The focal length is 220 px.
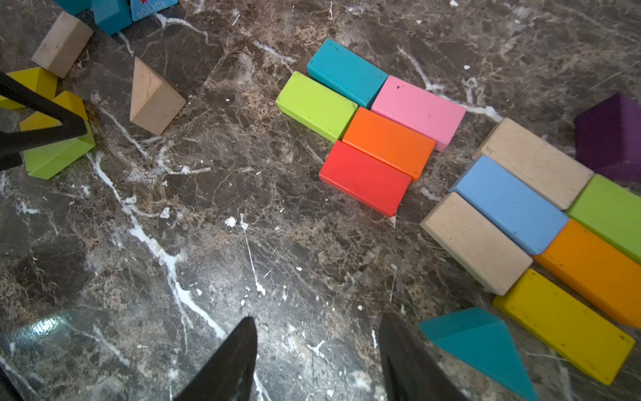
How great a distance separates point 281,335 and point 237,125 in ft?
0.543

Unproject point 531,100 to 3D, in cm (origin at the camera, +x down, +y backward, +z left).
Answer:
(-6.8, -16.6, -15.7)

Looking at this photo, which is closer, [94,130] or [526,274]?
[526,274]

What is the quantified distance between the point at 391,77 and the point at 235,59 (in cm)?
14.5

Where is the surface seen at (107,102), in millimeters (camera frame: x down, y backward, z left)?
(-92, -230, 218)

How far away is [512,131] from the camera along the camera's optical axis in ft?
0.495

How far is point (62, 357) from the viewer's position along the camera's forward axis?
193mm

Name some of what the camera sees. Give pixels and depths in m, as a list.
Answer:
- teal wedge (478, 343): 0.121 m

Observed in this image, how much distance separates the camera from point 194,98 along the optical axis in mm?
213

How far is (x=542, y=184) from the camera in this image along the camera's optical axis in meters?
0.143

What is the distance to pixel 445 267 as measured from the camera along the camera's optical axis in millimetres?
157

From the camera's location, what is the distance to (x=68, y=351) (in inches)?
7.59

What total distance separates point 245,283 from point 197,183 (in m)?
0.092

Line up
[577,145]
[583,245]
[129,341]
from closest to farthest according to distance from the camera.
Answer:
[583,245] < [577,145] < [129,341]

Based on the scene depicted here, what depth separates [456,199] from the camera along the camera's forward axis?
0.149 meters

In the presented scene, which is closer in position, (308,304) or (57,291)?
(308,304)

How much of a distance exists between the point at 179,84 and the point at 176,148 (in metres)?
0.062

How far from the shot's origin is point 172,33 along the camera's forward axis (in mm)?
230
